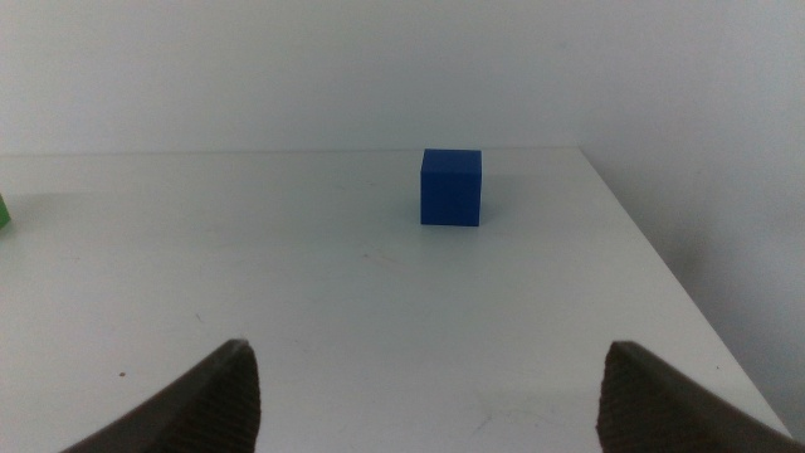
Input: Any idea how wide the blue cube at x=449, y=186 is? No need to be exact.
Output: It measures about 0.05m.
